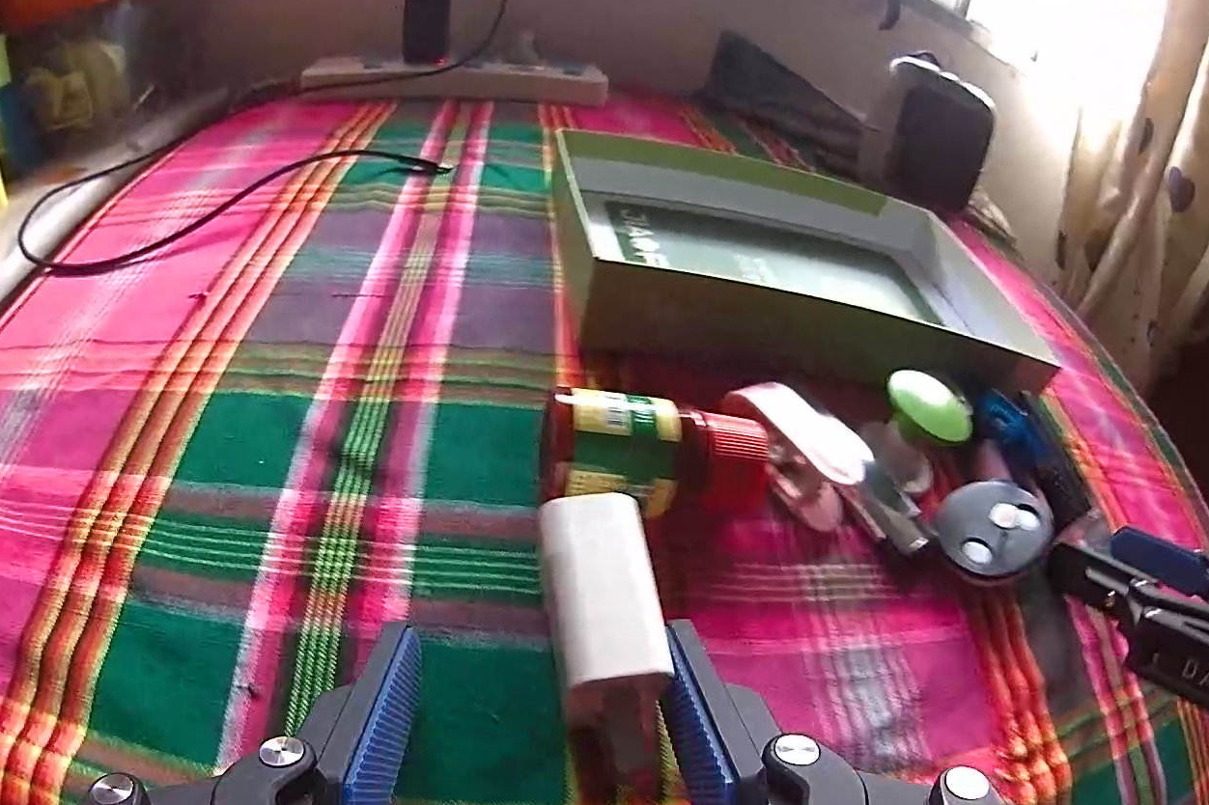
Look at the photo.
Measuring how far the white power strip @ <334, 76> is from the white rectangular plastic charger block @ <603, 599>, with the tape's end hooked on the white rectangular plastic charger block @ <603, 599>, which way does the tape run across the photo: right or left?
Left.
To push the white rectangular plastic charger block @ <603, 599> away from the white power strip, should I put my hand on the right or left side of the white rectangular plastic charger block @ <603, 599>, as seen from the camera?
Left.
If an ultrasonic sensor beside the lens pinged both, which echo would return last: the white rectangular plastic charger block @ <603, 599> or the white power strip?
The white power strip.
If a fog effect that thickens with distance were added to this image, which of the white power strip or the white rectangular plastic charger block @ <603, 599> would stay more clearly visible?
The white rectangular plastic charger block.
